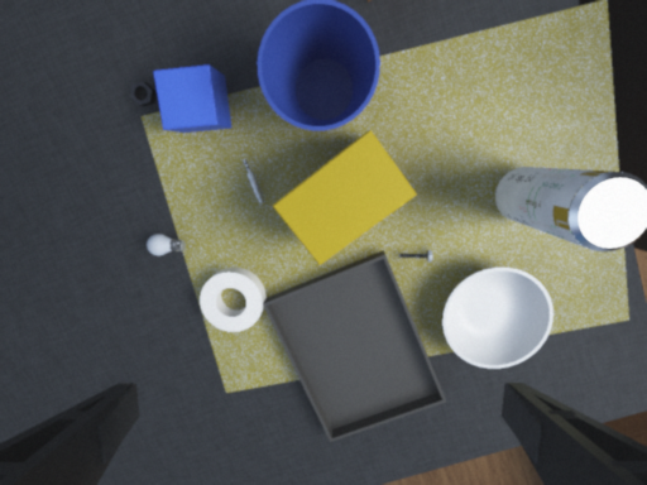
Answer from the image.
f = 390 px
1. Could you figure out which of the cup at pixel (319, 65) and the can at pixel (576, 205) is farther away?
cup
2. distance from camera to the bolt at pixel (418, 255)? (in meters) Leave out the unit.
0.39
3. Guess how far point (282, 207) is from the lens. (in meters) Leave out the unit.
0.31
